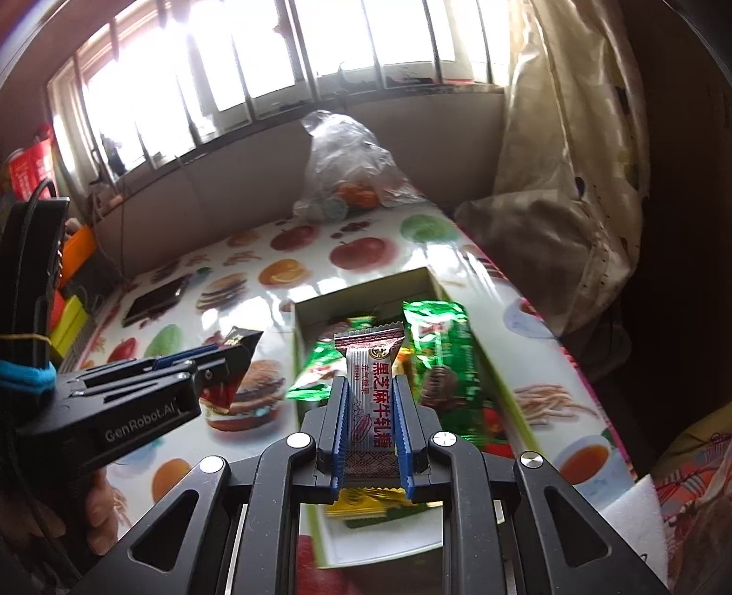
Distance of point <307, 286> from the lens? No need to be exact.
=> The depth is 15 inches.
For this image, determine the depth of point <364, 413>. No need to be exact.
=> I'd say 4 inches.
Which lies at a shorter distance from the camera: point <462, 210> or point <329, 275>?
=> Point <329, 275> sits closer.
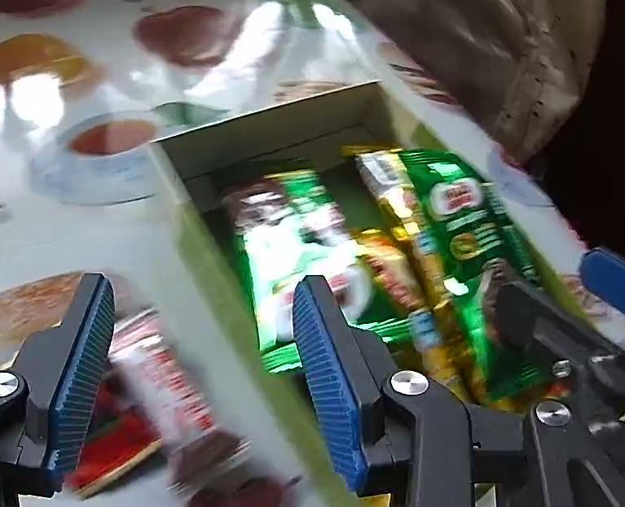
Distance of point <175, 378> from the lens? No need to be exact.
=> The depth is 7 inches.
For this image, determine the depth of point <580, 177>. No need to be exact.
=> I'd say 31 inches.
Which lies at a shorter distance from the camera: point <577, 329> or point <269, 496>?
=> Point <577, 329> sits closer.
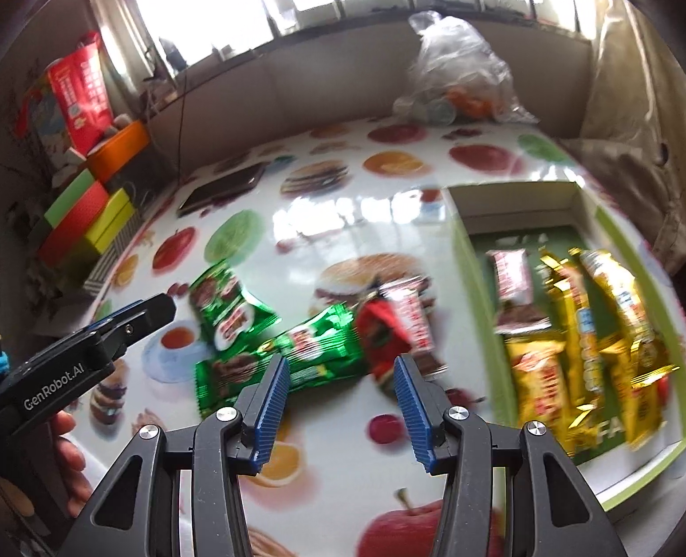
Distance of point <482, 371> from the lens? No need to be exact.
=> The depth is 6 inches.
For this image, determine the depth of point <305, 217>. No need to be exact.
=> I'd say 11 inches.
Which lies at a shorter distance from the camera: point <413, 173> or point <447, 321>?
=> Point <447, 321> sits closer.
